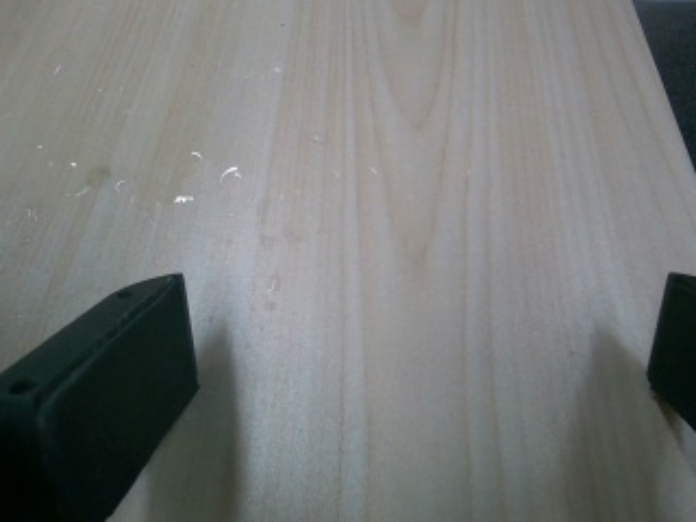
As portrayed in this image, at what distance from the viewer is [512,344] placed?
0.098 metres

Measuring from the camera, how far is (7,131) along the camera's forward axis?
0.130 metres

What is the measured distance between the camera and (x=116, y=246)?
113 mm

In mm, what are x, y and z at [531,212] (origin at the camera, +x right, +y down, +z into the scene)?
(45, -12, 113)

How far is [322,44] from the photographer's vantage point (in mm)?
141

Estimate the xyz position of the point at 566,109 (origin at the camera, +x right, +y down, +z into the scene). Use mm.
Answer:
(61, -42, 127)

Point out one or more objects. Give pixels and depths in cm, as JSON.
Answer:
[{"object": "table", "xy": [436, 218], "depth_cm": 11.3}]

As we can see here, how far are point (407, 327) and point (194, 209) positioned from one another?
0.059 meters

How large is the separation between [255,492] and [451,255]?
0.064 meters

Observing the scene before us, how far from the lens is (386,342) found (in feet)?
0.327

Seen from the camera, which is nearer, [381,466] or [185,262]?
[381,466]

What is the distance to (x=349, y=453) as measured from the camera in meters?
0.090

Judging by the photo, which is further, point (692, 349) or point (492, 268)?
point (492, 268)

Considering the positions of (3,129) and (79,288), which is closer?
(79,288)

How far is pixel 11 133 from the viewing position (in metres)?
0.129

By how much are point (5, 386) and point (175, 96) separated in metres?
0.100

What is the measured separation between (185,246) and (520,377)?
0.262 ft

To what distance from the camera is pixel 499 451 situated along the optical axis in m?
0.089
